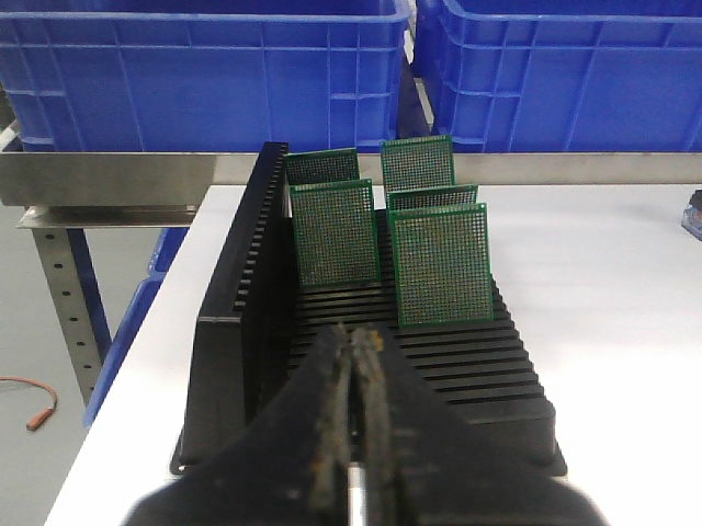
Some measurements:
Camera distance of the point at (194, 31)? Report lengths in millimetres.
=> The point at (194, 31) sits about 504 millimetres away.
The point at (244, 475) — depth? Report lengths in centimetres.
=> It's about 6 centimetres away.
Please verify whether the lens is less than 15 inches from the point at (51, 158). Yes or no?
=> No
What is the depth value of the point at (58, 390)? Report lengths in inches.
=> About 50 inches from the camera.
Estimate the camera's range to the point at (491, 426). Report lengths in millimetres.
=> 278 millimetres.
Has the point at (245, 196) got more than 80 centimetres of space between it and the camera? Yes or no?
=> No
